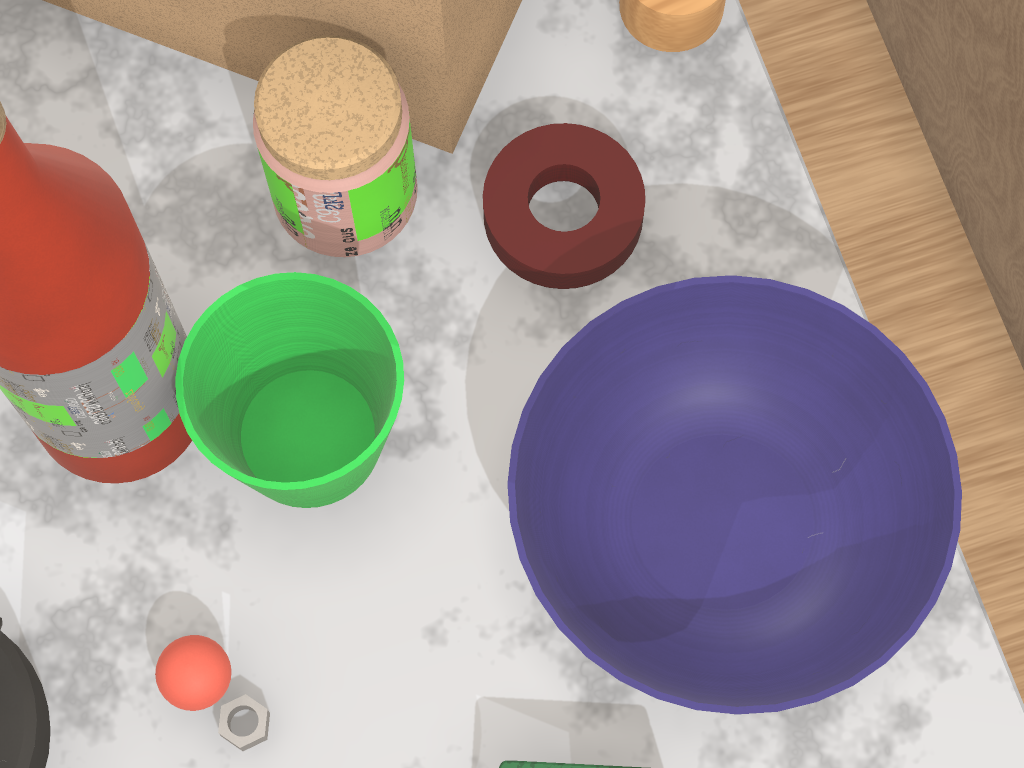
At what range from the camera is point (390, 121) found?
88.3 cm

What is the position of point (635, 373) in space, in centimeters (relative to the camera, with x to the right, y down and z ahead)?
(5.3, -0.4, 92.8)

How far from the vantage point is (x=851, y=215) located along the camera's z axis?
1.855 metres

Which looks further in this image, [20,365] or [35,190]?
[20,365]

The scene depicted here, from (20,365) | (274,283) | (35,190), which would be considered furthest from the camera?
(274,283)

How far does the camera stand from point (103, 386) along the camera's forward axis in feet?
2.704

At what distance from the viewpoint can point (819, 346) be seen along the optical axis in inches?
36.19

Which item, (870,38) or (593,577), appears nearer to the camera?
(593,577)

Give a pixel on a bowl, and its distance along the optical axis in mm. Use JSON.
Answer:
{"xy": [734, 494], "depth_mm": 933}

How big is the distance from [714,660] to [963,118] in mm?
968

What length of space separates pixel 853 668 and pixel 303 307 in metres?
0.267

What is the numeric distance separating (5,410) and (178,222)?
0.371 ft

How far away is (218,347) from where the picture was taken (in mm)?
897

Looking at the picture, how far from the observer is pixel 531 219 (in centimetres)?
95.6

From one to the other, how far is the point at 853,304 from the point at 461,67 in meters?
0.202

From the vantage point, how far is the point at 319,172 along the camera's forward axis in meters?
0.883

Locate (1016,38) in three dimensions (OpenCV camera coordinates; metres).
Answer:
(0.369, -0.253, 1.597)

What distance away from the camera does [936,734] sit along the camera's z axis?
2.968ft
